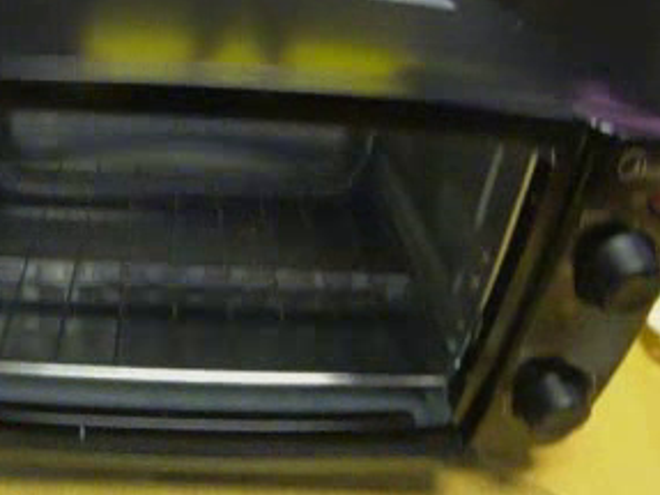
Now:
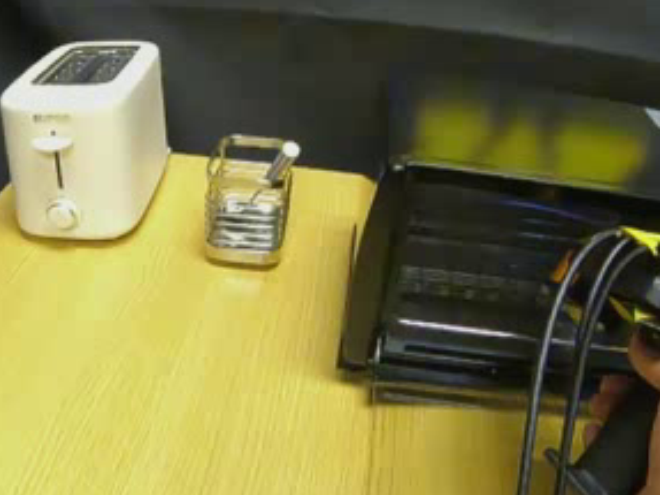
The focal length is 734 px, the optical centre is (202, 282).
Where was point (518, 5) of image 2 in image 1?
out of view
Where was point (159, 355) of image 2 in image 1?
out of view
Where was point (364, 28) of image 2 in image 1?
out of view
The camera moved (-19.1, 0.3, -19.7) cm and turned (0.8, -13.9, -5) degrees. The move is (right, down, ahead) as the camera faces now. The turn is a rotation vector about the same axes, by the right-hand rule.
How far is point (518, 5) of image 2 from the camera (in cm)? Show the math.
Match in image 1: out of view, so can't triangulate
Estimated depth ~ 71.4 cm
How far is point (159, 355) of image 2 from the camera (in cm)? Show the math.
Match in image 1: out of view, so can't triangulate
Estimated depth ~ 52.9 cm
